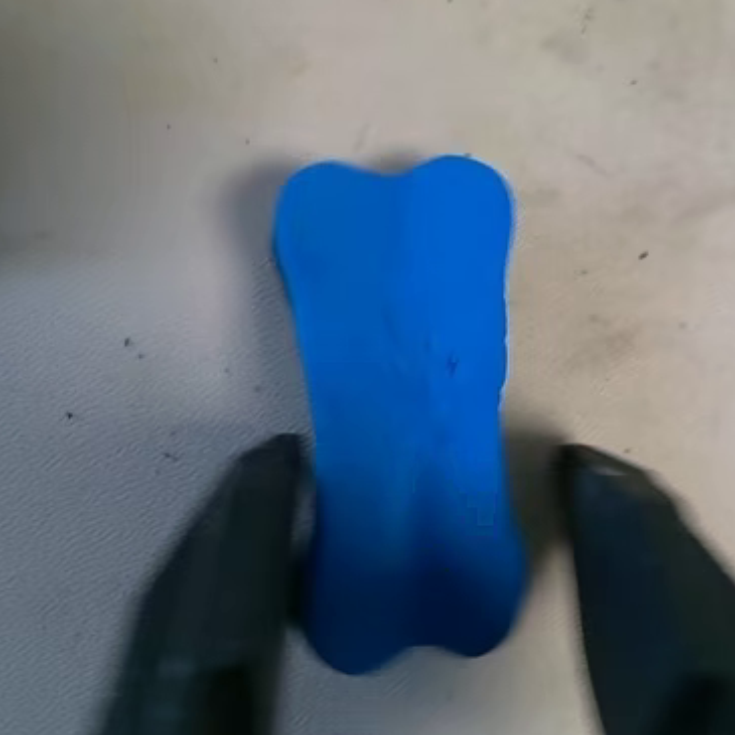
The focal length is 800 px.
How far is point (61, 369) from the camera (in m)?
0.131
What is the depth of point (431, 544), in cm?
11.1
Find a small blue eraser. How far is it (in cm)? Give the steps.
Pixel: (401, 309)
Edge pixels: (390, 174), (413, 647)
Size in the image = √((413 − 390)² + (647 − 174)²) = 474 px
Actual size ≈ 6.9 cm
Depth = focal length × actual size ÷ size in the image = 800 × 6.9 ÷ 474 = 11.6 cm
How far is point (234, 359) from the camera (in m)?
0.130
